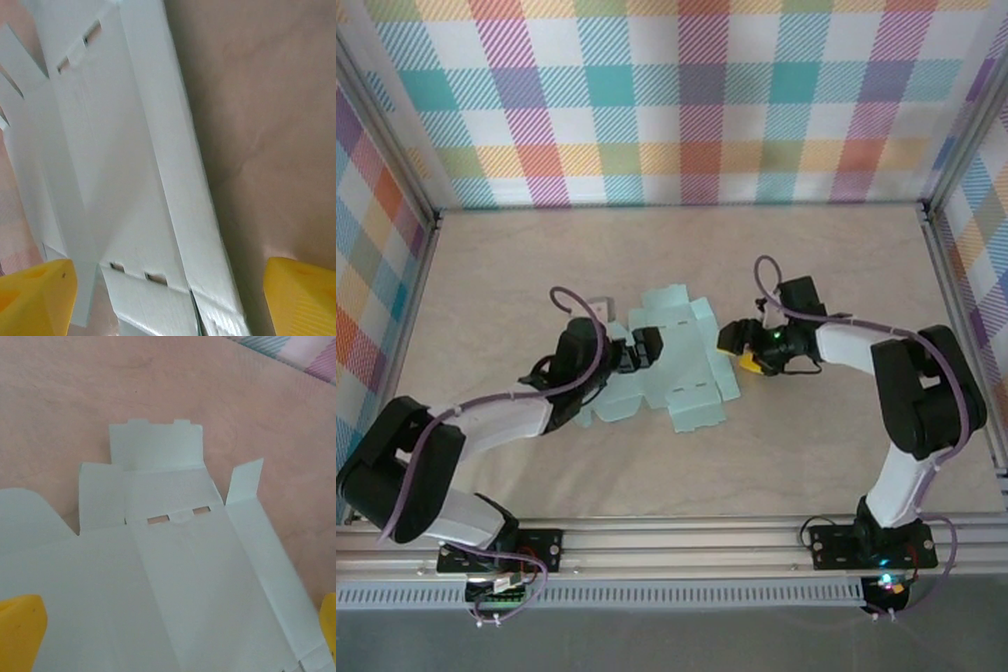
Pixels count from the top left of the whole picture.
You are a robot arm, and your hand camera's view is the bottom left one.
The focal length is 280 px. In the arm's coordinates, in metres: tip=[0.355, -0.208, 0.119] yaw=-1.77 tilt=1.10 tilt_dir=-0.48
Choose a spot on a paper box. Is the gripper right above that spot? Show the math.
Paper box: pixel (184, 567)
Spot straight below the gripper: (103, 641)
Offset right in the picture: about 0.055 m
Offset up in the picture: about 0.056 m
Picture right, in the arm's axes = (cos(yaw), sin(yaw)) = (cos(-1.77), sin(-1.77)) = (-0.198, -0.980)
Picture up, in the arm's axes = (-sin(yaw), cos(yaw)) = (0.980, -0.198)
Move = offset right * picture right + offset up * picture up = 0.055 * (-0.198, -0.980) + 0.056 * (0.980, -0.198) = (0.044, -0.065) m
Goal = tip + move = (0.355, -0.208) + (0.044, -0.065) = (0.399, -0.273) m
Length of the move = sqrt(0.044^2 + (-0.065)^2) = 0.078 m
Lined up (within 0.02 m)? 0.078 >= 0.02, so no
